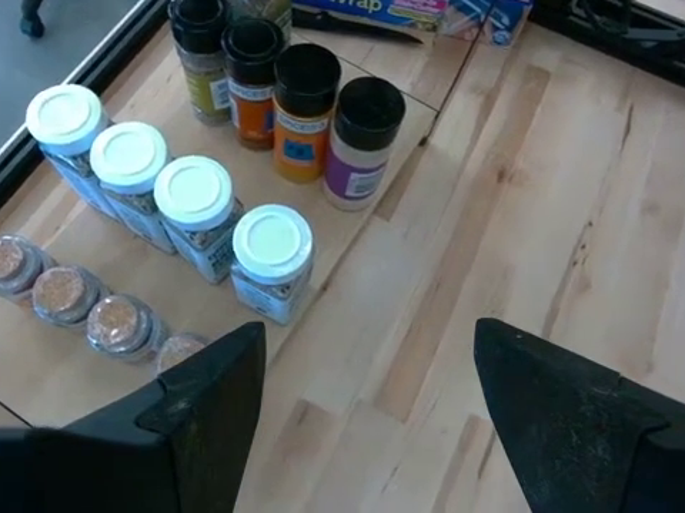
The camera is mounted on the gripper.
* **viewer distance to the spot at (684,157):** 0.518 meters.
* **camera depth of the spot at (548,201):** 0.475 meters.
* **est. distance the spot at (260,247) to the spot at (662,223):** 0.437 meters.
* **Distance (the spot at (287,379), the spot at (377,127)):** 0.216 meters.
* **depth of the spot at (287,379):** 0.383 meters.
* **the spot at (377,127) camera distance:** 0.293 meters.
